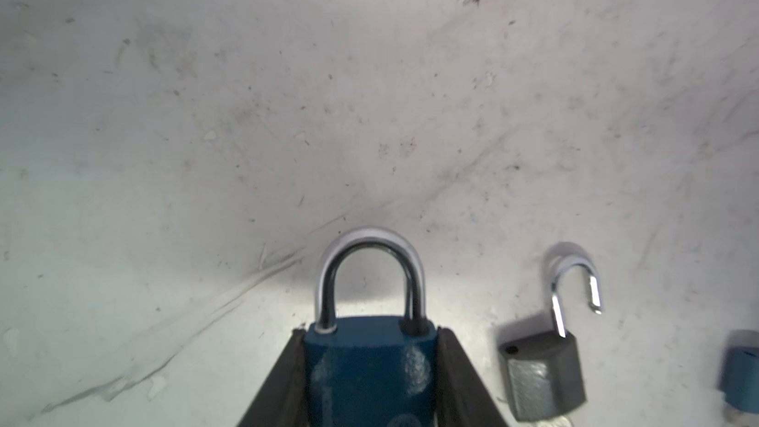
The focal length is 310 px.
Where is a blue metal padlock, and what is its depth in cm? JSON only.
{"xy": [371, 357], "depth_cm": 7.7}
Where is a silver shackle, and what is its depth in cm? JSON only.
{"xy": [414, 319], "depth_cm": 8.8}
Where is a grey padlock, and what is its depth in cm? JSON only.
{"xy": [539, 359], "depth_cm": 12.9}
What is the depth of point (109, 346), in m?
0.123
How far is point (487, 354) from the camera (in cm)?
13.9
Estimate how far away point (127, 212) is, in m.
0.120
